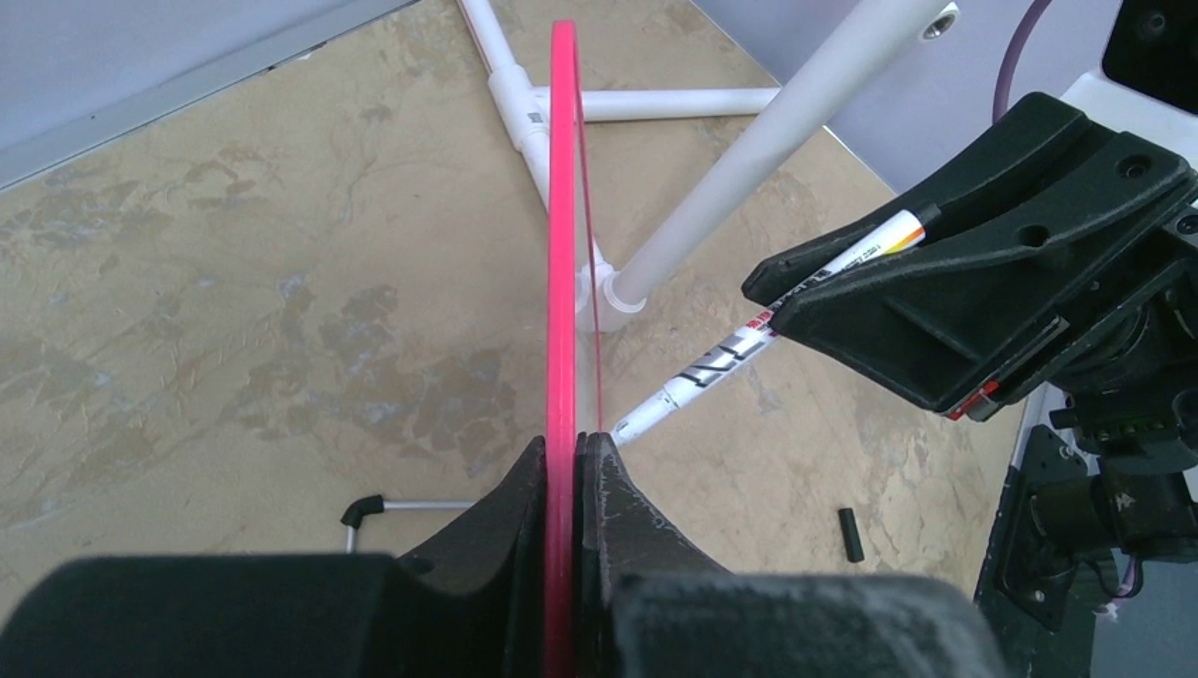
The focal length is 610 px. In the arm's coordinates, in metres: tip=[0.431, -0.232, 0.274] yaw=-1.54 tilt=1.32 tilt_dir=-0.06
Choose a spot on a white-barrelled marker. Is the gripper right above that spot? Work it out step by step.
White-barrelled marker: at (707, 370)
Where the gripper would land: (444, 564)
Offset right in the picture ~ 0.047 m
Offset up in the picture ~ 0.033 m
Picture right, in the arm's axes = (cos(yaw), sin(yaw)) = (cos(-1.54), sin(-1.54)) = (0.031, -1.000)
Picture up, in the arm's axes = (-sin(yaw), cos(yaw)) = (1.000, 0.031)
Move = offset right * picture right + offset up * picture up = 0.047 * (0.031, -1.000) + 0.033 * (1.000, 0.031) = (0.034, -0.046) m
New position = tip + move = (0.431, -0.232) + (0.034, -0.046) = (0.465, -0.278) m
Distance to move = sqrt(0.034**2 + (-0.046)**2) = 0.057 m
Lined up (within 0.02 m)? 0.057 >= 0.02, so no
